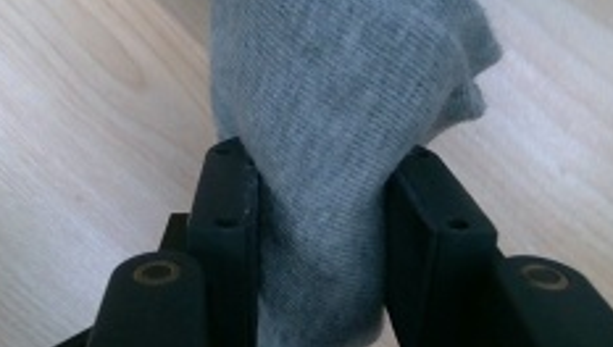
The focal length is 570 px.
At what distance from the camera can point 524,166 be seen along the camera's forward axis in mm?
196

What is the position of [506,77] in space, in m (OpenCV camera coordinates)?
(0.066, -0.032, 0.193)

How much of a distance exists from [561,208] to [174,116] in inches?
5.24

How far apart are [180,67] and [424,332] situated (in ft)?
0.408

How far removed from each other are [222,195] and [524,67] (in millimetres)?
144

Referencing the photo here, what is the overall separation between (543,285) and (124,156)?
0.137 meters

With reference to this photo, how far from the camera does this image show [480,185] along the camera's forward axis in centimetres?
19.5

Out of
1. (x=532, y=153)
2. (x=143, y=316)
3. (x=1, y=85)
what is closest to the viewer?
(x=143, y=316)

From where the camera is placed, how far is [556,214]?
0.199 meters

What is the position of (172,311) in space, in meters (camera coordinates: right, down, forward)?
(-0.015, 0.015, 0.063)

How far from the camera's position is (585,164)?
19.9cm

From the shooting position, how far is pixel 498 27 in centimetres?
19.1

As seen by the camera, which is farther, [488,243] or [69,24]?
[69,24]

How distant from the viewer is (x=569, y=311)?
66 mm

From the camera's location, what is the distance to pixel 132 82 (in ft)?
0.574

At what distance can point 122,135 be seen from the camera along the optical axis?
17.6 centimetres

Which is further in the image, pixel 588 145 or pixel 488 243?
pixel 588 145
